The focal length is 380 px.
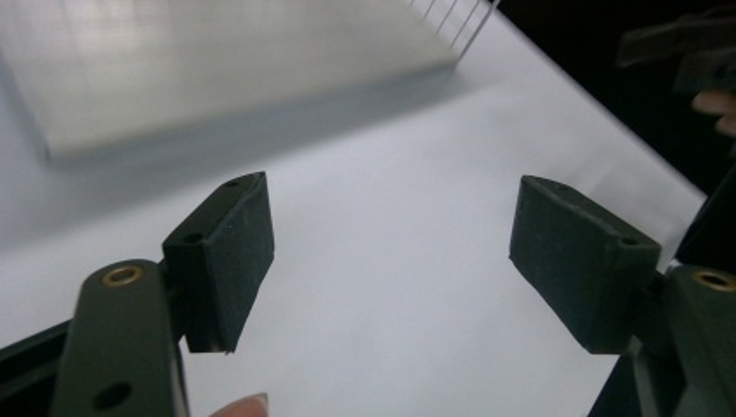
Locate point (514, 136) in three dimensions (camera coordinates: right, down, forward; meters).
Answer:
(0.160, -0.079, 0.411)

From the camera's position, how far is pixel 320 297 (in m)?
0.231

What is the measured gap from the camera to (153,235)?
214 mm

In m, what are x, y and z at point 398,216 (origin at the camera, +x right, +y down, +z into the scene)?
(0.023, 0.006, 0.290)

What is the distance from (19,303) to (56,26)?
18.9 cm

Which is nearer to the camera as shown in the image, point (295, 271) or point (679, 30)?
point (295, 271)

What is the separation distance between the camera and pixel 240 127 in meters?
0.280

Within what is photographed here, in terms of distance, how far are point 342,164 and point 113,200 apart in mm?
154

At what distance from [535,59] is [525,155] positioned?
23.1cm

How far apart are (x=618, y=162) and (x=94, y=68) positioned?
0.541 metres

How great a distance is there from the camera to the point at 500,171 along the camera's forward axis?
0.369 m

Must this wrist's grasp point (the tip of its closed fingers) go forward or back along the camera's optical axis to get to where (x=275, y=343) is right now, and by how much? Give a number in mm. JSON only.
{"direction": "forward", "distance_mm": 99}

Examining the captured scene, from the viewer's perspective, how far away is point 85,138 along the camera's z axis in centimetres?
21.8

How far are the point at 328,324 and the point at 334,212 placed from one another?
3.15 inches

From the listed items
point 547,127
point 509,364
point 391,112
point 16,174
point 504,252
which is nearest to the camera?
point 16,174

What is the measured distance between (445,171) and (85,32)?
290 millimetres

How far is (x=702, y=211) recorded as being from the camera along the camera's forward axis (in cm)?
43.6

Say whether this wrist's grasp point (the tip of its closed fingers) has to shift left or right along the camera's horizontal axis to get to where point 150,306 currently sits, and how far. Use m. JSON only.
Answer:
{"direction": "left", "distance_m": 0.041}

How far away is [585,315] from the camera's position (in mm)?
80

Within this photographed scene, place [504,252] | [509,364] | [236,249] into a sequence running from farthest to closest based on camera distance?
[504,252], [509,364], [236,249]

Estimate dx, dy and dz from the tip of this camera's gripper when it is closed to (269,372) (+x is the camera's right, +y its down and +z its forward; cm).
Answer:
(-5.6, 9.1, 9.0)

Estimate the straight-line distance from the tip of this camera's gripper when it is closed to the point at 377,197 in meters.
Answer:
0.185

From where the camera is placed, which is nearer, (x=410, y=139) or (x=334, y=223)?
(x=334, y=223)

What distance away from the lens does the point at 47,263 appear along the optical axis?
188mm

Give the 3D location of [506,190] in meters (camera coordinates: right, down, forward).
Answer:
(0.130, -0.018, 0.356)

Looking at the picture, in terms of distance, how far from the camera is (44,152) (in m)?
0.208

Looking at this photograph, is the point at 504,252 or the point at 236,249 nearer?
the point at 236,249
